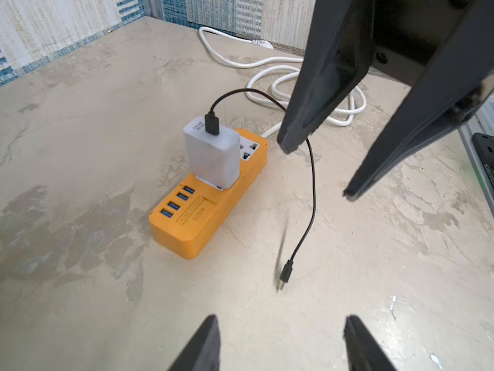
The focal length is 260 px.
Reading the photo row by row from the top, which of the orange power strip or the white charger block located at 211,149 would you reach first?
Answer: the white charger block
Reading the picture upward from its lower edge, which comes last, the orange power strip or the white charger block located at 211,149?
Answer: the white charger block
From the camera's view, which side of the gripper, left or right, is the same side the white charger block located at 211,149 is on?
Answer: left
